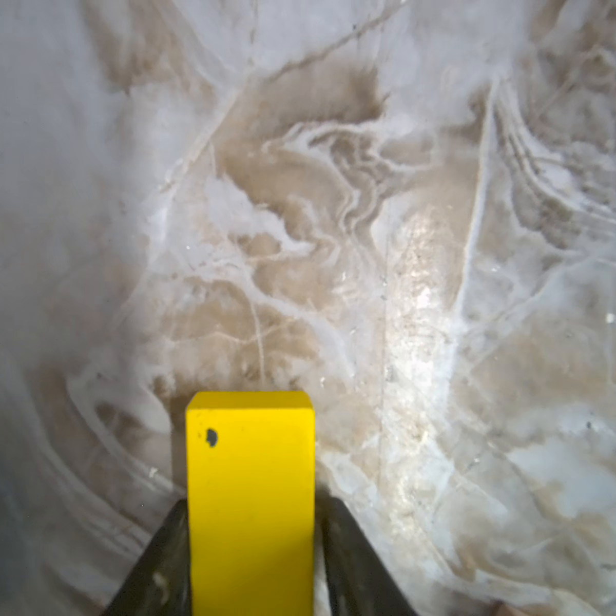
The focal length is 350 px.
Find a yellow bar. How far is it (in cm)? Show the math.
Location: (248, 432)
Endpoints: (188, 504), (313, 504)
Span in pixels = 313 - 188 = 125 px
Actual span ≈ 2.9 cm
Distance = focal length * actual span / span in pixels = 350 * 2.9 / 125 = 8.1 cm
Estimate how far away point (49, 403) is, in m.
0.09
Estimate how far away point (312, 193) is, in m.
0.09
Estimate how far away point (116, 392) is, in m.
0.09
